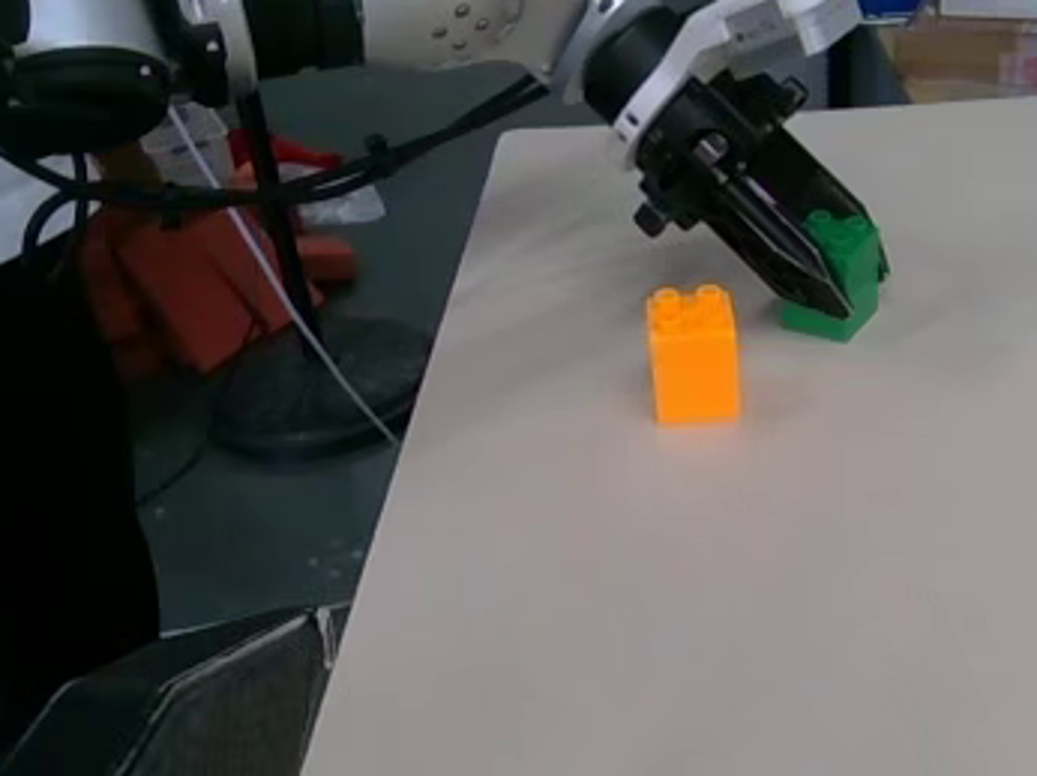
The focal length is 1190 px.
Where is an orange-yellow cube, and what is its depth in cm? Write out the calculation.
Pixel: (696, 358)
Endpoints: (692, 289), (692, 426)
Apparent size = 426 - 289 = 137 px
Real size: about 5.0 cm
Distance = focal length * real size / apparent size = 1190 * 5.0 / 137 = 43.4 cm
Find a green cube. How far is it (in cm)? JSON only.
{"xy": [858, 271], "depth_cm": 45.9}
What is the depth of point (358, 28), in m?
0.405
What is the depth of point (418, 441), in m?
0.446
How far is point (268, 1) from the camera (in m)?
0.390
